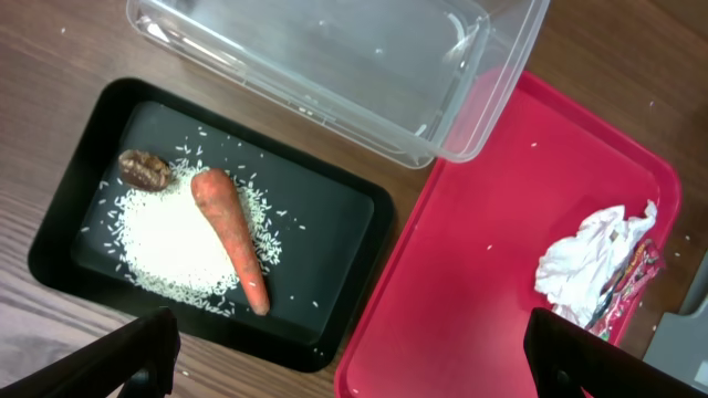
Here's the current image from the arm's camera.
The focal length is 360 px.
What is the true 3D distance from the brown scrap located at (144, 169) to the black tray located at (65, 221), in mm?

80 millimetres

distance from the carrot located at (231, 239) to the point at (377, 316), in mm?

169 millimetres

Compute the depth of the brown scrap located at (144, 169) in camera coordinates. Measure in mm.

304 millimetres

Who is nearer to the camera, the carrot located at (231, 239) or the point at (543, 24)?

the carrot located at (231, 239)

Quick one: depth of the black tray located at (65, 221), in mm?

302 millimetres

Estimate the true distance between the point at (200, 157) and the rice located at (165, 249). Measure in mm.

92 millimetres

